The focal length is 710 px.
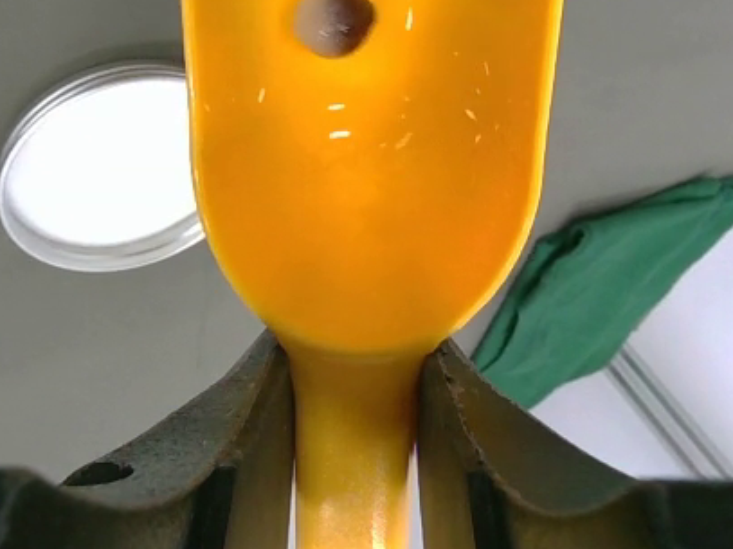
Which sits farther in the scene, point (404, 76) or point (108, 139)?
point (108, 139)

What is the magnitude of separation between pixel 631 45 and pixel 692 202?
209 millimetres

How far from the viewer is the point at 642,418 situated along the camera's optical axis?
0.758 meters

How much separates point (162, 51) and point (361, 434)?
144 millimetres

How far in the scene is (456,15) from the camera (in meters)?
0.111

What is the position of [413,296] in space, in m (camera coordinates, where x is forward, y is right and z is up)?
(0.117, 0.008, -0.003)

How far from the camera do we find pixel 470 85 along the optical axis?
0.113m

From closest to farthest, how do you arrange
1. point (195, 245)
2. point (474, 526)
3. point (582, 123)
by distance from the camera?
point (474, 526)
point (195, 245)
point (582, 123)

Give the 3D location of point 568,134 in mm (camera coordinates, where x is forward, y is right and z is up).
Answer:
(376, 109, 76)

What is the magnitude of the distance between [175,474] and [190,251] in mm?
227

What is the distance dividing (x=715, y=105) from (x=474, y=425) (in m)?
0.430

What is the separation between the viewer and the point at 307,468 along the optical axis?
0.419 feet

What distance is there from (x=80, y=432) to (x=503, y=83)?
0.318m

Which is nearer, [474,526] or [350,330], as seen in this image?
[474,526]

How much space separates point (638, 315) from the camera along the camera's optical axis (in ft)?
2.110

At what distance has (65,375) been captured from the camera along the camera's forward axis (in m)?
0.316

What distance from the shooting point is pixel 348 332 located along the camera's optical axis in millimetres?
119

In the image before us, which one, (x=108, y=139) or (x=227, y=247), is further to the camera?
(x=108, y=139)

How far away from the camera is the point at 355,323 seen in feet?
0.389

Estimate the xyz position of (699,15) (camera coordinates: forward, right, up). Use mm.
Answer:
(350, 171, 133)

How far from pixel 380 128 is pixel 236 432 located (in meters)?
0.056

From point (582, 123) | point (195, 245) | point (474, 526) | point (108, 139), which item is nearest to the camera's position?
point (474, 526)

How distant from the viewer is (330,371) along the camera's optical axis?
0.396 feet
